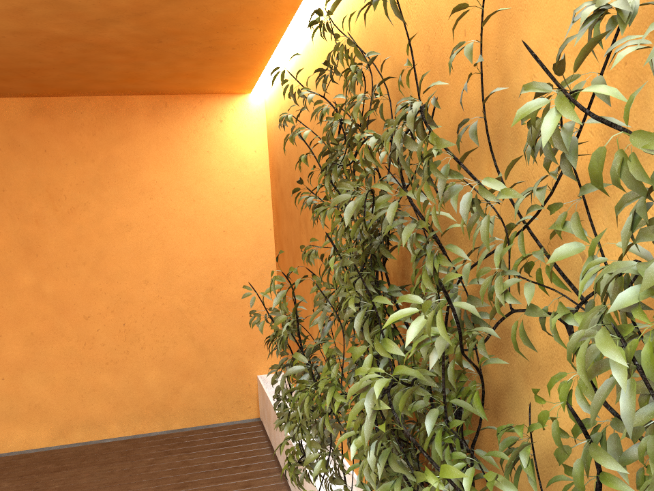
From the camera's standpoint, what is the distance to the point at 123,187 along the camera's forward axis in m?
5.28

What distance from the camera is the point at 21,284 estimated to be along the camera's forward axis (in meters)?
5.11

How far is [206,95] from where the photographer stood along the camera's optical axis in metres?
5.42

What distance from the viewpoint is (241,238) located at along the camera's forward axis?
18.2 feet

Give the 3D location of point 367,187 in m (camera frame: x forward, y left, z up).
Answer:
(1.76, -0.12, 0.17)

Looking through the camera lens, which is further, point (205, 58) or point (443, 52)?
point (205, 58)

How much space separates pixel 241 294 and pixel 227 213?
0.76m

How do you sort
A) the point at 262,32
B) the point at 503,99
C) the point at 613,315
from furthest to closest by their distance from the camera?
1. the point at 262,32
2. the point at 503,99
3. the point at 613,315

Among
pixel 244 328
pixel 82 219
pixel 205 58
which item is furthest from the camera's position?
pixel 244 328

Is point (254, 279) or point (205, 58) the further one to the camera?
point (254, 279)

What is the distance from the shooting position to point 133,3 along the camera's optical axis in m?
3.10

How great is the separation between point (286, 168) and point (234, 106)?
3.71 feet

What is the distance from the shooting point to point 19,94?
4943 millimetres

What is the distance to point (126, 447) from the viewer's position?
505cm

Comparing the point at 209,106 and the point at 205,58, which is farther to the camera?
the point at 209,106

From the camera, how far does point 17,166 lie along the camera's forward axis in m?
5.07

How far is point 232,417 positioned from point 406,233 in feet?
14.7

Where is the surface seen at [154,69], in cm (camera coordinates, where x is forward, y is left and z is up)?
(445, 127, 129)

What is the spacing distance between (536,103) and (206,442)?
4705mm

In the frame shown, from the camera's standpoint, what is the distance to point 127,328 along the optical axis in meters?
5.33

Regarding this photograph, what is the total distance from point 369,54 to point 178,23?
2106 mm

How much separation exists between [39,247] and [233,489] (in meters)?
2.65

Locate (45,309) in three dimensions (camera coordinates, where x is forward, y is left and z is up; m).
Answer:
(5.16, 2.42, -0.55)
